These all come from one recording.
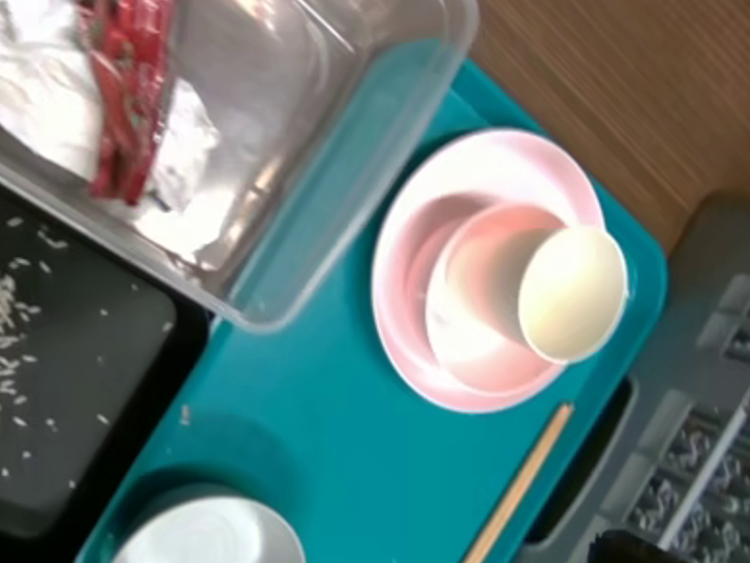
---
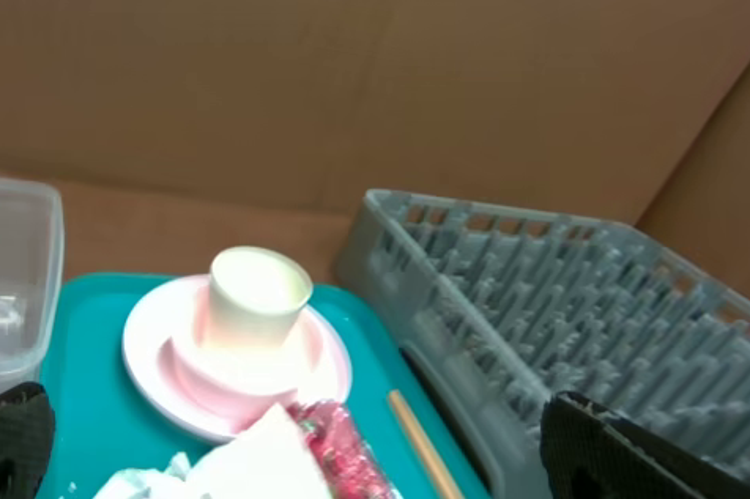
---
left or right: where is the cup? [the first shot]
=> right
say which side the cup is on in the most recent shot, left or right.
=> left
